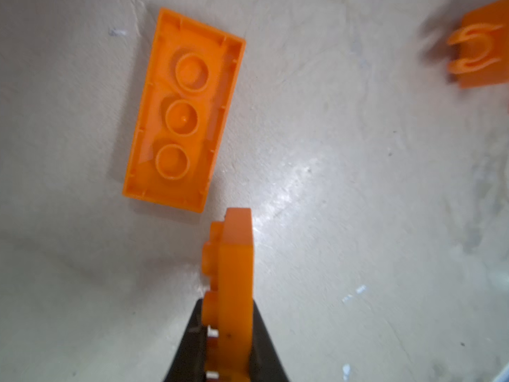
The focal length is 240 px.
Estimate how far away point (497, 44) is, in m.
0.097
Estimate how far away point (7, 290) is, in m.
0.102
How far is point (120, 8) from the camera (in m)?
0.090
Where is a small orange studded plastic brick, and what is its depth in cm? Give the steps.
Pixel: (196, 54)
Edge pixels: (141, 101), (225, 120)
Apparent size = √((225 − 141)² + (120 − 101)²) = 86 px
Physical size ≈ 3.1 cm
Distance = focal length × physical size ÷ apparent size = 240 × 3.1 ÷ 86 = 8.7 cm
